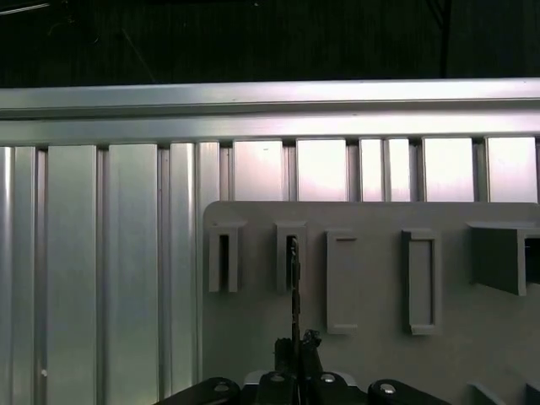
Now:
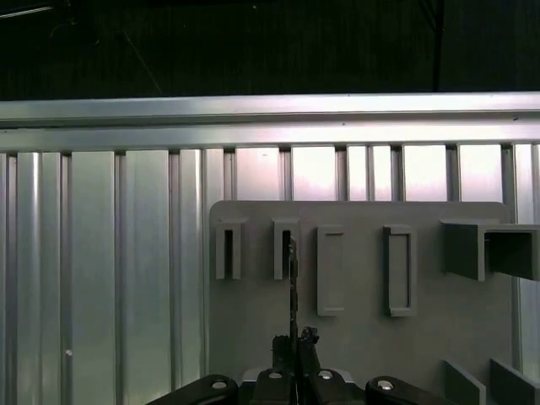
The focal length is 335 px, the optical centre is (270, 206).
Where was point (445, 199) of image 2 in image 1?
[471, 200]
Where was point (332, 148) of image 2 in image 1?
[342, 141]
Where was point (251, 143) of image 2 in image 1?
[250, 135]
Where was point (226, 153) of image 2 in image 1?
[222, 147]
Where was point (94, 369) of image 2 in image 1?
[71, 392]
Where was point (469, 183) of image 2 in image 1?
[499, 181]
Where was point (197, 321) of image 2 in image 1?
[188, 337]
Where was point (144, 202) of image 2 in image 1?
[130, 203]
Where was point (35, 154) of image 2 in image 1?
[7, 149]
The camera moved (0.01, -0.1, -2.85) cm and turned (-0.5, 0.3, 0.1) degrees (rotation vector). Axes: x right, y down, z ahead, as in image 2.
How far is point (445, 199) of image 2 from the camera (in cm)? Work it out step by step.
In image 1: (471, 200)
Lens distortion: small
Without the rotation = (471, 200) rotated by (0.5, -0.3, -0.1) degrees = (469, 197)
Parallax in x = 469 - 445 = 24 px
Pixels from centre = 469 - 270 = 199 px
Depth = (focal length · move right - pixels from centre · move ahead) / parallax = (335 · 0.01 - 199 · (-2.85)) / 24 = (3.35 - (-567.15)) / 24 = 570.5 / 24 = 23.8 cm
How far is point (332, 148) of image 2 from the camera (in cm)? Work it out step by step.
In image 1: (342, 141)
Lens distortion: small
Without the rotation = (342, 141) rotated by (0.5, -0.3, -0.1) degrees = (340, 138)
Parallax in y = 138 - 148 = -10 px
Pixels from centre = 138 - 206 = -68 px
Depth = (focal length · move down - pixels from centre · move ahead) / parallax = (335 · (-0.1) - (-68) · (-2.85)) / (-10) = (-33.5 - 193.8) / (-10) = -227.3 / (-10) = 22.7 cm
